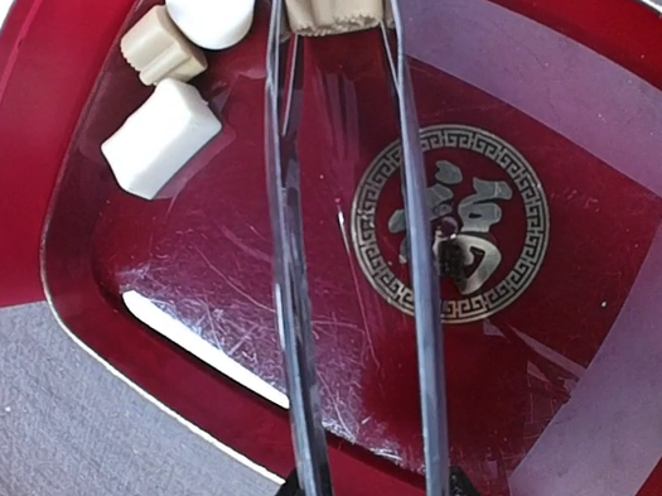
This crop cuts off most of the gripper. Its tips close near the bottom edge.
Is my end effector aligned on the gold emblem at x=488, y=207 inside 3 cm? Answer: No
You're trying to reach the dark red tray at x=595, y=139. Move left or right? Tell me briefly. Answer: Right.
gripper has to go right for the white cube at x=175, y=123? Answer: No
Gripper vs the white cube at x=175, y=123 in the camera picture: move up or move down to point straight at it? Use a full sentence. Answer: It has to go up to point at the white cube at x=175, y=123.
how far forward must the claw go to be level with the gold emblem at x=488, y=207
Tell me briefly. Answer: Around 4.8 cm forward.
